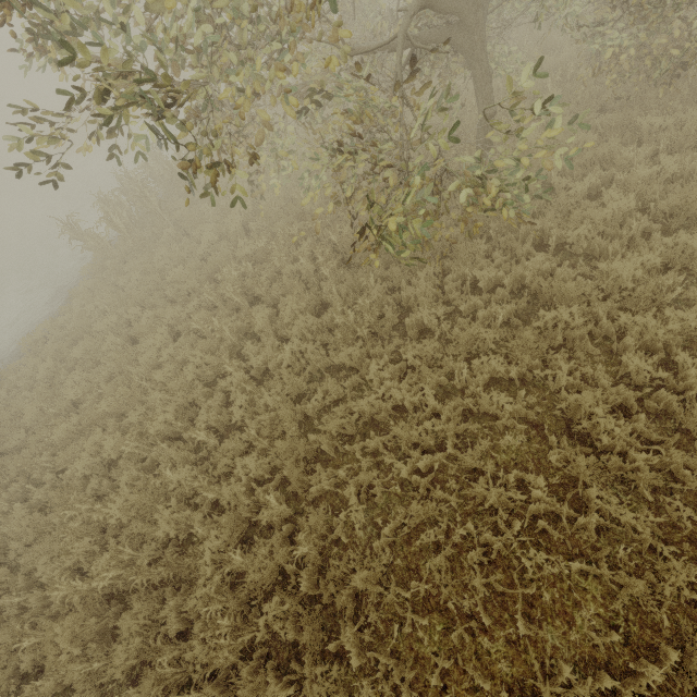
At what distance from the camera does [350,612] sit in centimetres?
436

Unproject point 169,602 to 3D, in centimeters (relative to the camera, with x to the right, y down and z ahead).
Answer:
(-257, 365, 500)

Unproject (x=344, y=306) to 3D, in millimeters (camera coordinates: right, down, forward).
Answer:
(-73, -806, 6695)

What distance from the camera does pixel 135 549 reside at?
19.3 feet

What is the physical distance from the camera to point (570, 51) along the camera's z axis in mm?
9102

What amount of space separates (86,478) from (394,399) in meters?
6.81

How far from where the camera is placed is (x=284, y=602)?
478 centimetres

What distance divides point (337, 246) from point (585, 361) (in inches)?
225

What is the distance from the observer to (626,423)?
4.35 m

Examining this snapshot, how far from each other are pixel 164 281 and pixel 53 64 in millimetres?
6724

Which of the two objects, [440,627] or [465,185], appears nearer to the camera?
[440,627]

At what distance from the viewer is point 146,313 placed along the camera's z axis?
939 centimetres

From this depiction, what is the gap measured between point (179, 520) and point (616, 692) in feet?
19.4

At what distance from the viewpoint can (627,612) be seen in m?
3.63

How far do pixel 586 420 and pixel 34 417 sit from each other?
11812 millimetres

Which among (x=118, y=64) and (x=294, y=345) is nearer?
(x=118, y=64)

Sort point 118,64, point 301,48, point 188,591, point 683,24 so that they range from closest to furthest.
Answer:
point 118,64
point 188,591
point 683,24
point 301,48

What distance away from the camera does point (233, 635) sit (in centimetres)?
444

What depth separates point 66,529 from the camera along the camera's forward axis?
6059 millimetres

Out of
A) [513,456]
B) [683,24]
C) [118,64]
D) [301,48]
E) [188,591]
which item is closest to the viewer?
[118,64]

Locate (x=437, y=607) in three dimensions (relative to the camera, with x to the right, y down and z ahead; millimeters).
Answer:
(1073, 3128, 4215)

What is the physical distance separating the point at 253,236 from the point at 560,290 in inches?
303

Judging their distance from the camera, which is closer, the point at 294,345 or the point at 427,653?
the point at 427,653
